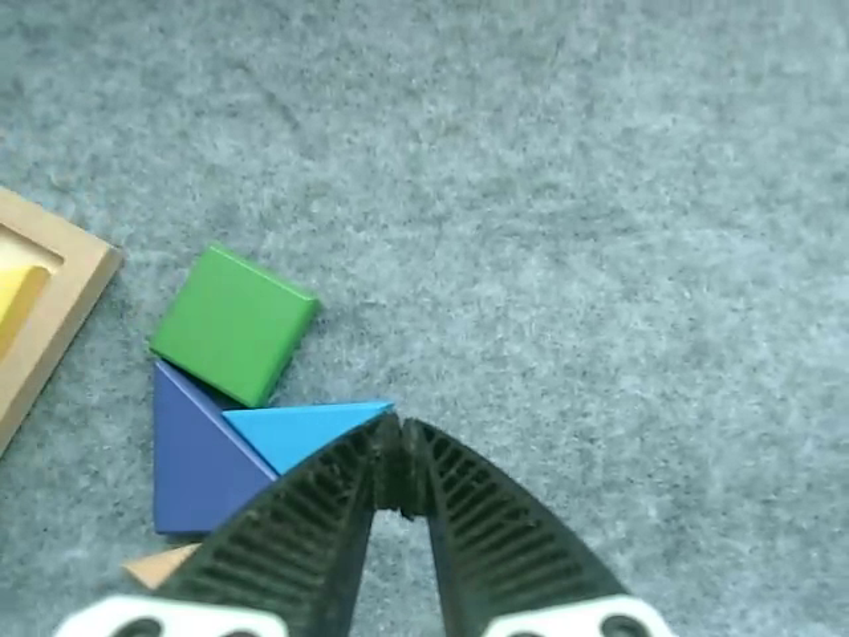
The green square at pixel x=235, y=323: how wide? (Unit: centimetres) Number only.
3.6

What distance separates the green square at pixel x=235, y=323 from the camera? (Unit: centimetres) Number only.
16.6

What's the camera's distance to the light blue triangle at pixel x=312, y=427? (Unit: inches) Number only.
6.3

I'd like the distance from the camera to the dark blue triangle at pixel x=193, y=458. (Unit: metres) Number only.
0.161

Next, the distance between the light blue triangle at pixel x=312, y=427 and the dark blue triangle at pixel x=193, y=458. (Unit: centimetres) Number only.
3.3

